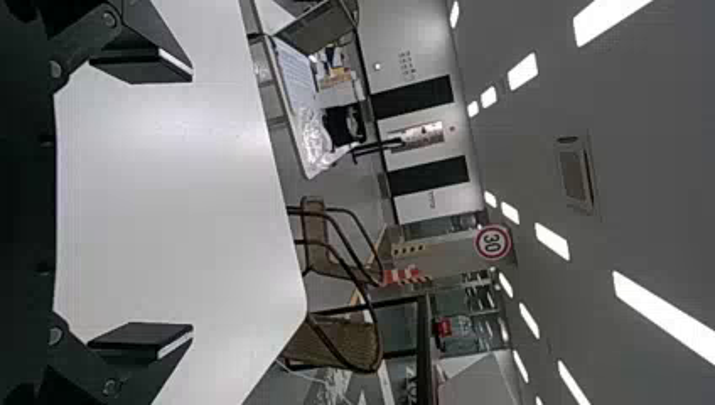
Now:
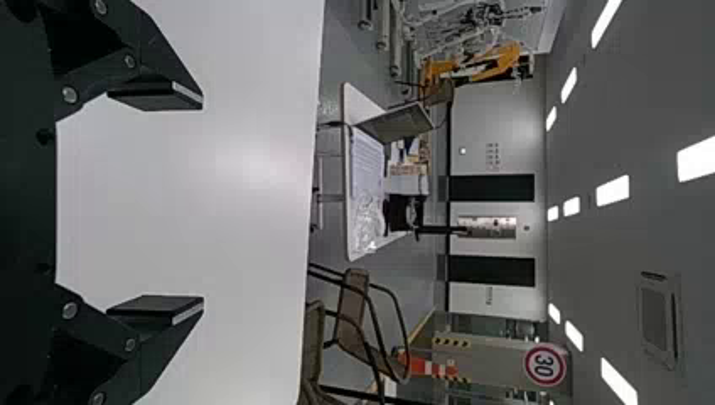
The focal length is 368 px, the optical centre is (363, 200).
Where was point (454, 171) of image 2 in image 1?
[373, 89]
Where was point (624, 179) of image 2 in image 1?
[531, 57]
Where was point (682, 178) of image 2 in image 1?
[579, 42]
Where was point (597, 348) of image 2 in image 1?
[530, 217]
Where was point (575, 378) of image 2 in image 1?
[516, 248]
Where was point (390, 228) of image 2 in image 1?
[335, 143]
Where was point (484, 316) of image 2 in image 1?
[431, 219]
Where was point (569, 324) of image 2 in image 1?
[504, 205]
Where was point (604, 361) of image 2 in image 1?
[538, 225]
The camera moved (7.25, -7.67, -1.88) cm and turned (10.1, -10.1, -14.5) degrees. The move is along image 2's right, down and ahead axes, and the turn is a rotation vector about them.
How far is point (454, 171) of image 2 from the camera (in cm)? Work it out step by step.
Match in image 1: (373, 89)
Lens distortion: small
Without the rotation = (373, 89) rotated by (-10.1, 10.1, 14.5) degrees = (456, 168)
Shift in y = 168 - 171 = -3 px, too small to triangulate
Depth ≈ 1016.7 cm
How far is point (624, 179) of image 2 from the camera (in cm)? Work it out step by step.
Match in image 1: (531, 57)
Lens distortion: small
Without the rotation = (531, 57) rotated by (-10.1, 10.1, 14.5) degrees = (633, 173)
Shift in x = 633 - 624 = 9 px, too small to triangulate
Depth ≈ 432.7 cm
